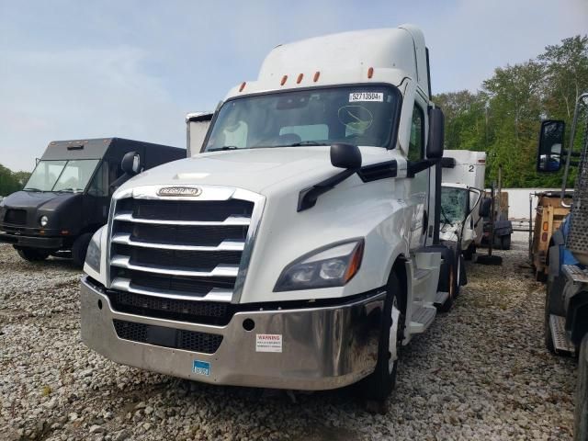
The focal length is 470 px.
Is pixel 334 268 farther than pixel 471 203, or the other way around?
pixel 471 203

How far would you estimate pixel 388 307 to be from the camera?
318 centimetres

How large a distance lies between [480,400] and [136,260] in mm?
2896

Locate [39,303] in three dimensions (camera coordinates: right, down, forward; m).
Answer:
(-3.74, 1.23, 6.88)

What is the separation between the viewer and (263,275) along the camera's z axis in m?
2.73

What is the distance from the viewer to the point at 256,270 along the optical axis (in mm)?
2736

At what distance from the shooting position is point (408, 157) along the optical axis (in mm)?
4230

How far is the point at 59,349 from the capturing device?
485 centimetres

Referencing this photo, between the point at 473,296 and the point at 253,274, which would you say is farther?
the point at 473,296

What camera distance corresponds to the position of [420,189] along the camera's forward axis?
15.7 ft

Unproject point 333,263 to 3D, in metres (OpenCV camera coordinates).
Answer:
(0.23, 0.25, 2.72)

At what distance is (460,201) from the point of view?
436 inches

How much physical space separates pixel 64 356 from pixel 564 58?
140 feet

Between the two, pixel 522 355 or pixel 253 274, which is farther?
pixel 522 355

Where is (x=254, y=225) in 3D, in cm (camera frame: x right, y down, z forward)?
(-23, 3, 277)

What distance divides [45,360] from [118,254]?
205 centimetres

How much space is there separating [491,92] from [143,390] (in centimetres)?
4903

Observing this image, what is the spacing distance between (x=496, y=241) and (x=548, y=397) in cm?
1307

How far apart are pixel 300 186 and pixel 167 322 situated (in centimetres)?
120

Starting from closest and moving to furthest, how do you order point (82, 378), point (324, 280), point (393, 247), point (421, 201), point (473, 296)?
point (324, 280)
point (393, 247)
point (82, 378)
point (421, 201)
point (473, 296)

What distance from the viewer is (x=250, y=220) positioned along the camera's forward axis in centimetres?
280

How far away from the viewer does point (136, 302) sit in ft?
10.2

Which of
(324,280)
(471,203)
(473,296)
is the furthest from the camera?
(471,203)
